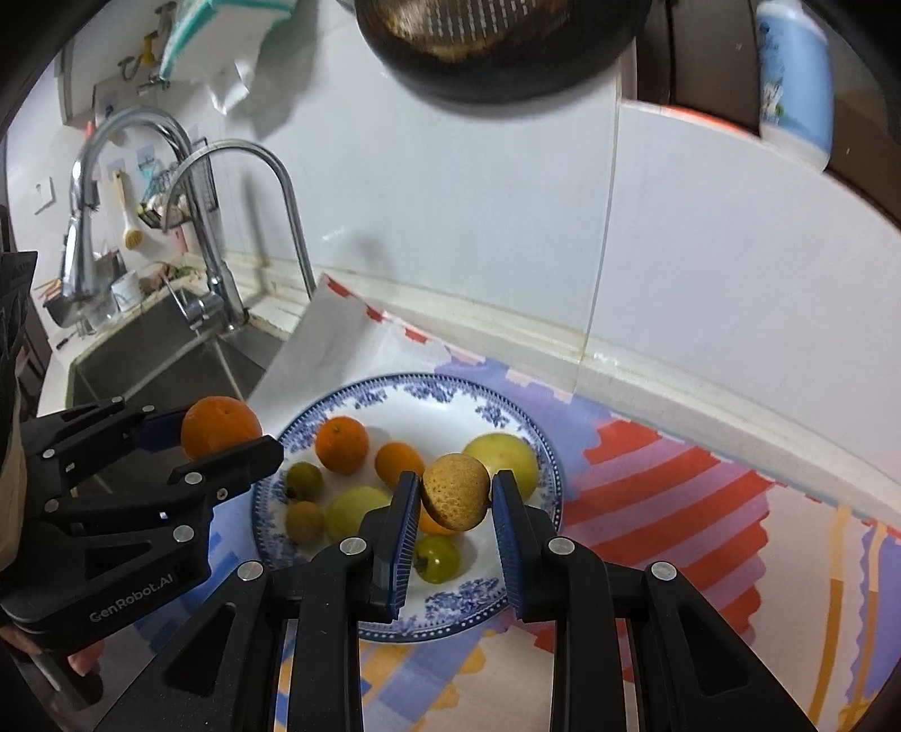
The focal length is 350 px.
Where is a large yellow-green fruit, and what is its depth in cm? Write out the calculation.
Location: (499, 451)
Opposite edges: (476, 437), (538, 480)
Span in pixels = √((538 − 476)² + (480 − 437)²) = 75 px
True span ≈ 4.7 cm
Distance = focal length × true span ÷ span in pixels = 350 × 4.7 ÷ 75 = 21.9 cm
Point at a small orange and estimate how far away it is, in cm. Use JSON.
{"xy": [342, 441], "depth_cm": 22.9}
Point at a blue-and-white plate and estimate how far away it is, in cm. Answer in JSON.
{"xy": [436, 413], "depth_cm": 28.4}
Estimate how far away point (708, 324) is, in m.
0.20
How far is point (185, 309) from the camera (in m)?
0.38
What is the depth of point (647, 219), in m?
0.18
